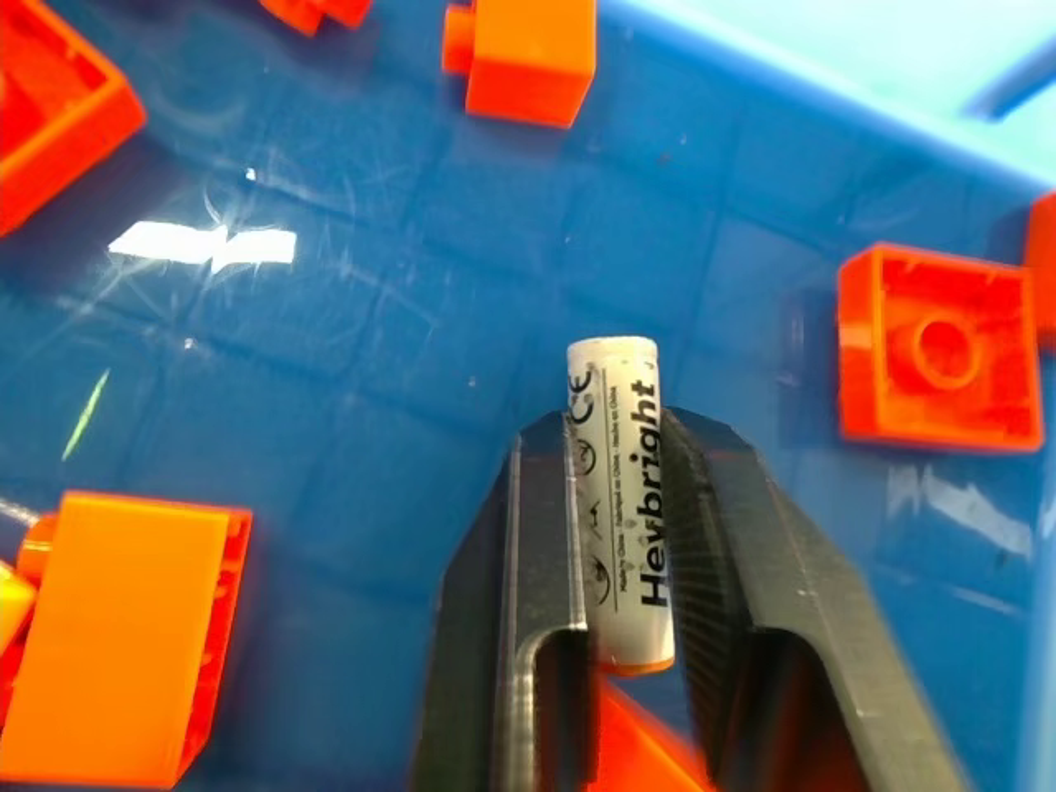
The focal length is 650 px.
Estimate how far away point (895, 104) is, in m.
0.154
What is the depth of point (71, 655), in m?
0.087
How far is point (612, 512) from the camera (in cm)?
9.3
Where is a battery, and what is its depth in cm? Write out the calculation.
Location: (617, 495)
Edges: (609, 337), (628, 673)
Apparent span = √((628 - 609)² + (673 - 337)²) = 337 px
Real span ≈ 4.9 cm
Depth = focal length · real span / apparent span = 650 · 4.9 / 337 = 9.5 cm
